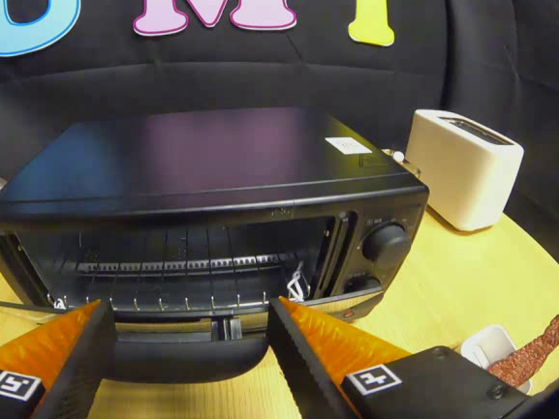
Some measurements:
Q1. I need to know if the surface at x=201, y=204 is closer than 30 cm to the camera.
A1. yes

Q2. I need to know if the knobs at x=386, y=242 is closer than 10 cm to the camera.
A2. no

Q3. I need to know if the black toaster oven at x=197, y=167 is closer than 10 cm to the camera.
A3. no

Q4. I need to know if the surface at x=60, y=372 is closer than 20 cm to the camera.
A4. yes

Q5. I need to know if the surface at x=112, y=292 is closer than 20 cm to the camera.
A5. no

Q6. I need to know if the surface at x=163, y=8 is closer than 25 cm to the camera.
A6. no

